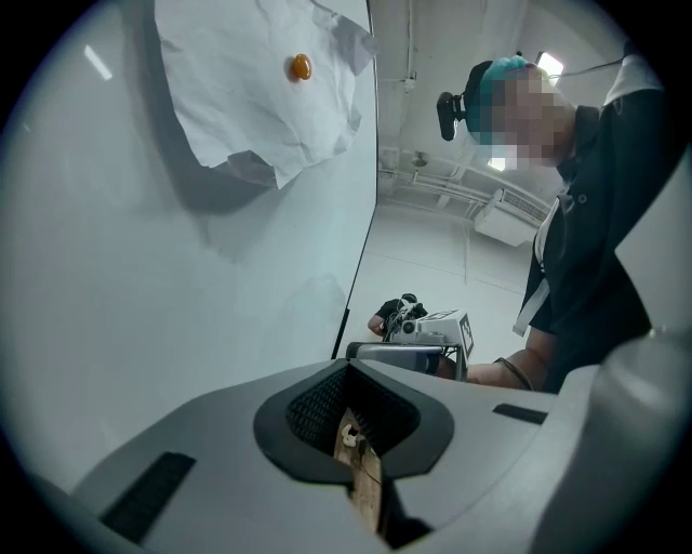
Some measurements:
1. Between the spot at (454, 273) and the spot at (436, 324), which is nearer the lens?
spot at (436, 324)
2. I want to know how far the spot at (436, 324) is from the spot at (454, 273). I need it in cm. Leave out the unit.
238
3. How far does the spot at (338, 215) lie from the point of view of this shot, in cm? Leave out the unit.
33
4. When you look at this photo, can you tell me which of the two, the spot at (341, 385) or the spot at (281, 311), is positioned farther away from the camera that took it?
spot at (281, 311)
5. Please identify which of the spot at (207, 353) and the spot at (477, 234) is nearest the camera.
spot at (207, 353)
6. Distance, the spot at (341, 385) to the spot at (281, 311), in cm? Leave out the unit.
14
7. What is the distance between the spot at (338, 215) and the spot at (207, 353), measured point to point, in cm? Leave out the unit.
31
